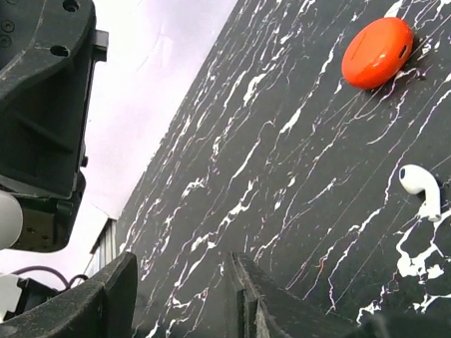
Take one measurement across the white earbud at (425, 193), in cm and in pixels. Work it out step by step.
Actual size ≈ 3.1 cm
Edge pixels: (408, 165), (440, 217)
Apparent size = √((440 - 408)² + (217 - 165)²) = 61 px
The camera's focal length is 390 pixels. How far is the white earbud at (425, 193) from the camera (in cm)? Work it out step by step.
Distance = focal length × actual size / apparent size = 390 × 3.1 / 61 = 19.8 cm
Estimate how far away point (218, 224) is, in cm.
39.9
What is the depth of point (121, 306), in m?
0.121
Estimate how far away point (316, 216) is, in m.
0.274
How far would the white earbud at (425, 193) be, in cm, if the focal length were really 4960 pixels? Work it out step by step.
Distance = focal length × actual size / apparent size = 4960 × 3.1 / 61 = 252.1 cm
